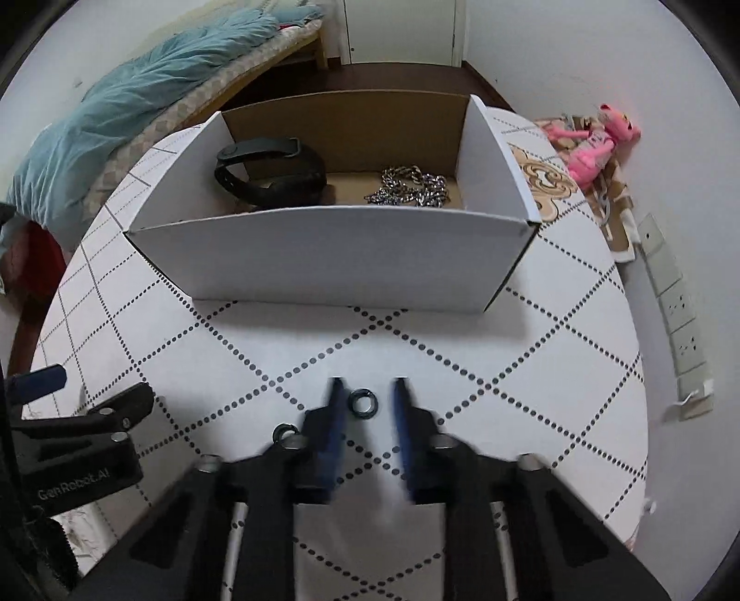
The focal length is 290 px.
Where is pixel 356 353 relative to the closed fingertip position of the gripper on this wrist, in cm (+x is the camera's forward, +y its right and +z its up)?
(1.1, -0.7, 1.7)

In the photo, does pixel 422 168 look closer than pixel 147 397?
No

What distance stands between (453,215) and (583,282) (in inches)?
5.28

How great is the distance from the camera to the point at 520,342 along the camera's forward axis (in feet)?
0.449

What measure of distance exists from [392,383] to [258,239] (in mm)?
87

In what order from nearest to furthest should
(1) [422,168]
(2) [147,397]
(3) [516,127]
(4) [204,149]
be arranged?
(2) [147,397], (4) [204,149], (1) [422,168], (3) [516,127]

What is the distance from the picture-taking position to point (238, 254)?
4.43 inches

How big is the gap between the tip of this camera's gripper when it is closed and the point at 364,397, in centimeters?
0.4

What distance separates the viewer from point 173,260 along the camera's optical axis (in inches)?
4.63

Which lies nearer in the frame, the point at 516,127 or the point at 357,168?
the point at 357,168

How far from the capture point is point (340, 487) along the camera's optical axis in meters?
0.112

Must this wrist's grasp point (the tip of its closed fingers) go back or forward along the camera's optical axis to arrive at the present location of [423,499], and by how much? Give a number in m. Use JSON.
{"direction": "back", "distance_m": 0.062}

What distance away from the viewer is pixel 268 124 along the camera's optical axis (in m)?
0.160

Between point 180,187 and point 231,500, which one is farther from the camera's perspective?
point 180,187

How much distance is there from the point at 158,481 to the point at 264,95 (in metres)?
2.012

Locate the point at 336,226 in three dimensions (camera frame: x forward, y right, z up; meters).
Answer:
(0.095, -0.011, 0.030)

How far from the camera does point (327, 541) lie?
10.0 cm

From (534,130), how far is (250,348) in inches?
14.31

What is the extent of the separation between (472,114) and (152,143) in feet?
2.081

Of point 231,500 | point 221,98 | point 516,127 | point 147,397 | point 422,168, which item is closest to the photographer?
point 231,500

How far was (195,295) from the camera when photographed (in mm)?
155

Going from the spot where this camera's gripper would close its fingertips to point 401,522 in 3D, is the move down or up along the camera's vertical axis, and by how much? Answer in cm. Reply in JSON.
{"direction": "down", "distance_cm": 5.7}

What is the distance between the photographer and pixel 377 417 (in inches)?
4.96

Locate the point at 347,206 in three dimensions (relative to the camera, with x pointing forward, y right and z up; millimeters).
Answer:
(86, -7, 34)

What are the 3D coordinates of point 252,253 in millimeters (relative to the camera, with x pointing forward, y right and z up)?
(111, -49, 26)

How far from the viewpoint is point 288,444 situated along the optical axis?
0.078 m
